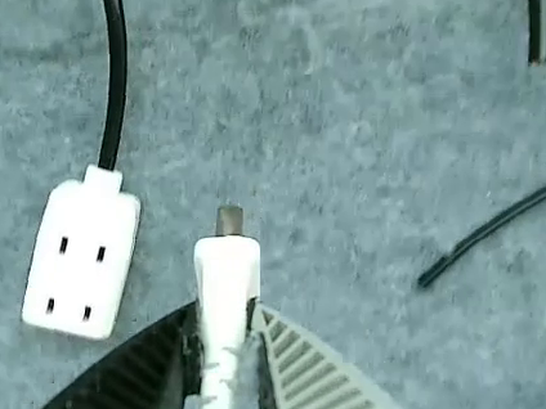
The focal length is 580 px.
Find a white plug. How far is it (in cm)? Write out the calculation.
Pixel: (83, 251)
Edges: (65, 332), (101, 170)
Size in the image = √((101 - 65)² + (332 - 170)²) = 166 px
Real size ≈ 5.4 cm
Depth = focal length · real size / size in the image = 580 · 5.4 / 166 = 18.9 cm
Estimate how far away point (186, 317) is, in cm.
12.7
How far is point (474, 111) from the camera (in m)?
0.195
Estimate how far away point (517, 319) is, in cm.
21.6
